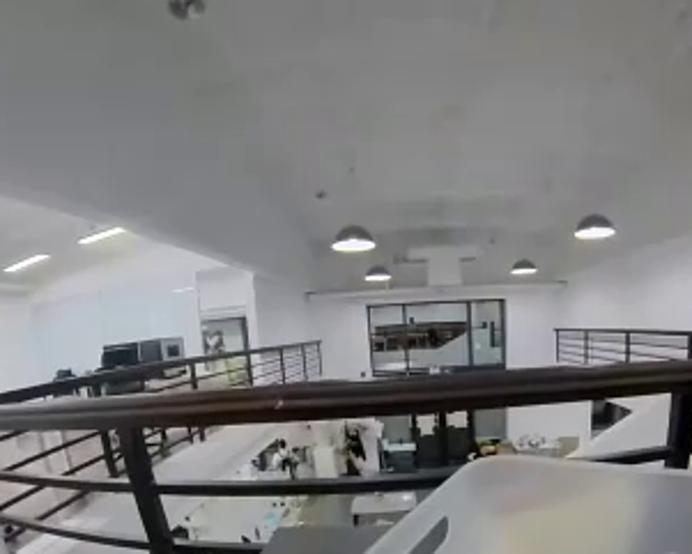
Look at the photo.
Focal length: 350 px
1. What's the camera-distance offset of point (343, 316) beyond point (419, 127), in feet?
11 feet
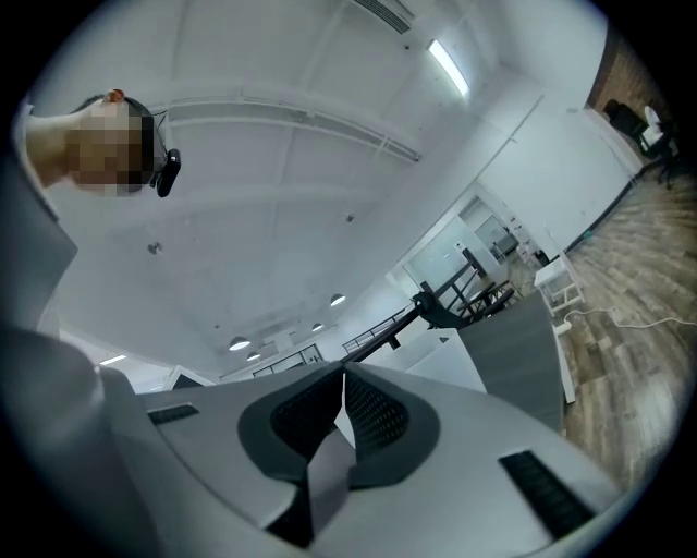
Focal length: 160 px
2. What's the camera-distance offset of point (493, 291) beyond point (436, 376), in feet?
3 feet
